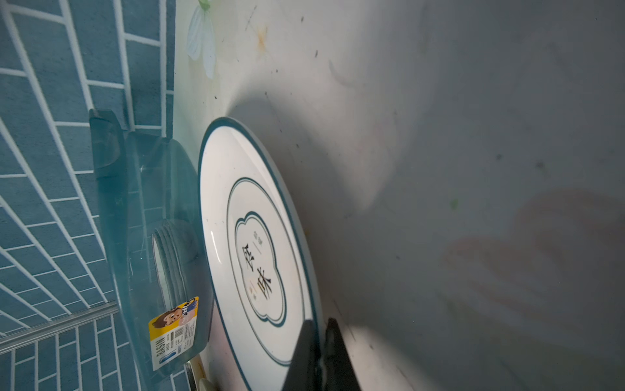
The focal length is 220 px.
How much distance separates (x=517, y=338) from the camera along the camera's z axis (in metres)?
0.056

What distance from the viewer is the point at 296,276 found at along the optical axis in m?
0.118

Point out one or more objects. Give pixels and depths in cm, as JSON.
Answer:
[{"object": "label sticker", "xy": [174, 330], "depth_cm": 26.3}]

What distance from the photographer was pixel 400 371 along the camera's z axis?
84mm

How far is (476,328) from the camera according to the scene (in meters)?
0.063

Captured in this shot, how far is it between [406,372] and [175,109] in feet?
1.256

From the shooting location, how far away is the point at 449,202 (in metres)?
0.064

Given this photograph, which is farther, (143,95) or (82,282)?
(82,282)

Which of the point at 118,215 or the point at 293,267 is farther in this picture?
the point at 118,215

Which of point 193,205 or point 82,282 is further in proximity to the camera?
point 82,282

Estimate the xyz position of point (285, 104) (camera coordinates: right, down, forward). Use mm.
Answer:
(-15, -48, 116)

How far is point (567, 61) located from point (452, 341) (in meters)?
0.071

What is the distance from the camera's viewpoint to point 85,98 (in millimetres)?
297

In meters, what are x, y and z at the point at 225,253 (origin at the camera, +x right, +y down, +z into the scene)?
(-0.082, 0.044, 0.201)

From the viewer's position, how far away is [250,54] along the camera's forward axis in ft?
0.451

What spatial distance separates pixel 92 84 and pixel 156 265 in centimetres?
26.3

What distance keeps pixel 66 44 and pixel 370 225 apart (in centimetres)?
38.5

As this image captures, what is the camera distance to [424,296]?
7.3 cm
